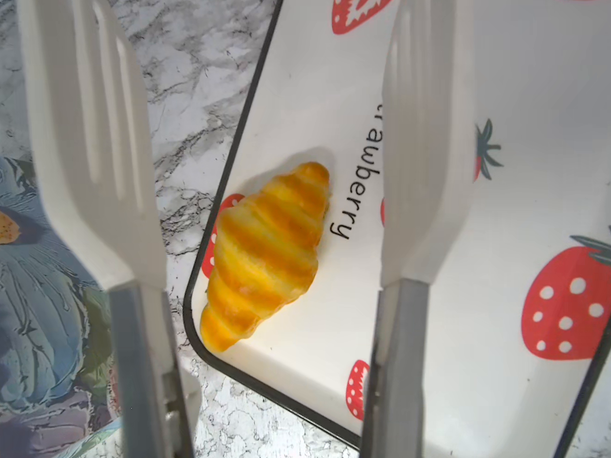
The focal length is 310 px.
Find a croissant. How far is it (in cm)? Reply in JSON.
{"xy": [269, 231], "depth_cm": 20.4}
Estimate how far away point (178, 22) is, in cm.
29.2
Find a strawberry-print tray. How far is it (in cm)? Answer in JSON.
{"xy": [597, 73], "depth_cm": 18.9}
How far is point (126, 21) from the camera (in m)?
0.312
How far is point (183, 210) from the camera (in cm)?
28.2
